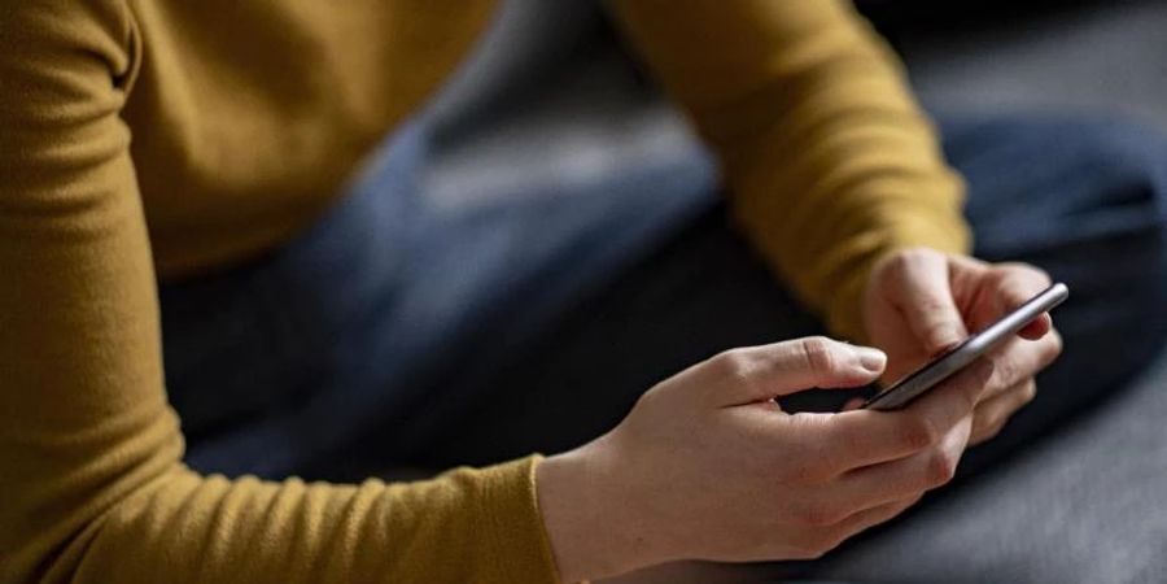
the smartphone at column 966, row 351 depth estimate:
1.110 m
